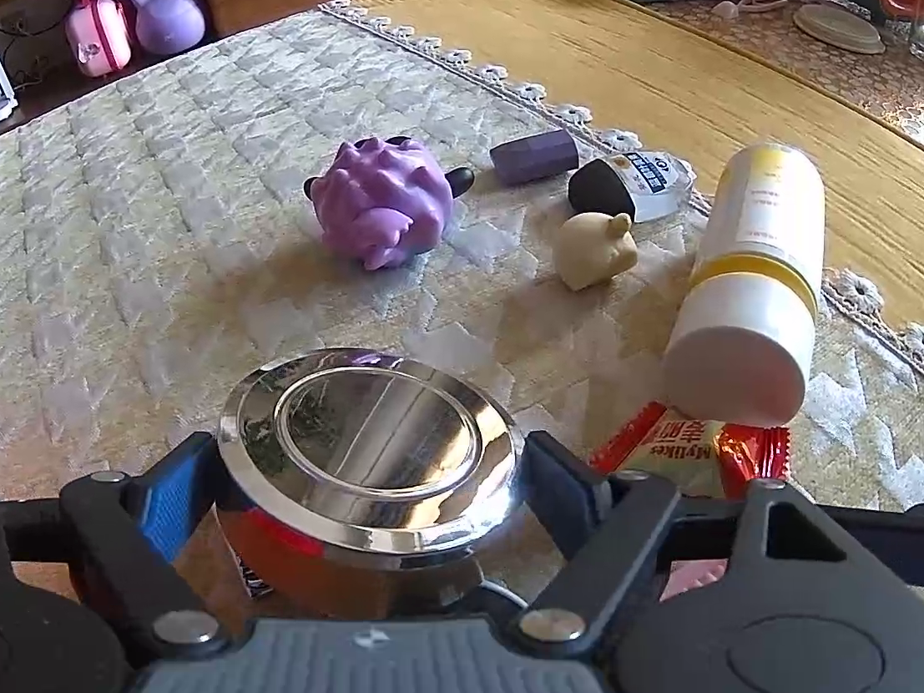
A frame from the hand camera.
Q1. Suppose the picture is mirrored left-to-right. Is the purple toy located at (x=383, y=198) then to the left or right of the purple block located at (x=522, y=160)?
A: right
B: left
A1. A

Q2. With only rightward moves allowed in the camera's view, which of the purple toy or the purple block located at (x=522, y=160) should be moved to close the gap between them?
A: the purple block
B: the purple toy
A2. B

